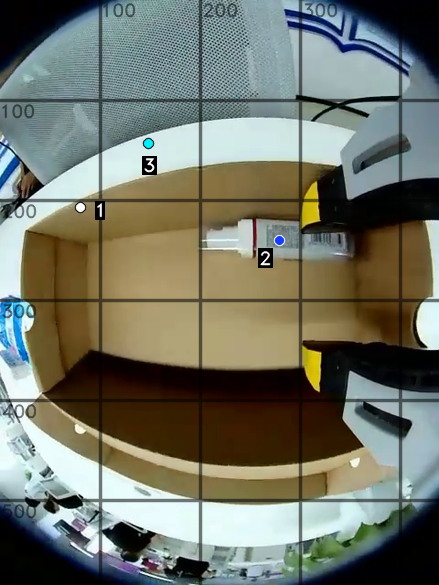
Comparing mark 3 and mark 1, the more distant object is mark 3.
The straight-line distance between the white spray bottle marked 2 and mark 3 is 0.20 m.
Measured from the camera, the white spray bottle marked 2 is 0.13 m away.
